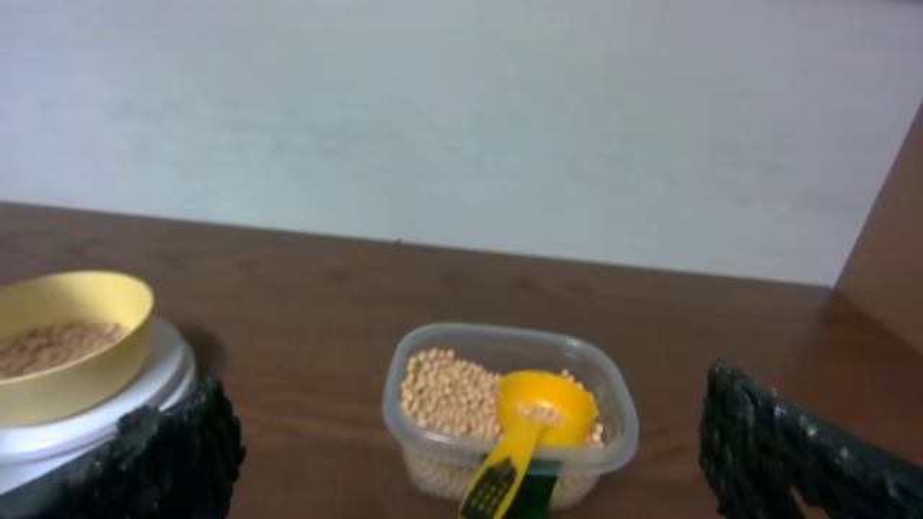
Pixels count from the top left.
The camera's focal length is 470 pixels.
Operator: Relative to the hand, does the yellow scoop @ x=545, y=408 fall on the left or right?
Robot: Right
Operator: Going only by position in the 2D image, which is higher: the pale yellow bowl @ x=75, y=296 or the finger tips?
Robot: The pale yellow bowl @ x=75, y=296
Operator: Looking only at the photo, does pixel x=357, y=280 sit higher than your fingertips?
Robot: Yes
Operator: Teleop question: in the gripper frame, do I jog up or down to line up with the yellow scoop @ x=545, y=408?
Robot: Down
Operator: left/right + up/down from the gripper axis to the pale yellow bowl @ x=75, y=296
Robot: Left by 28.1 cm, then down by 9.6 cm
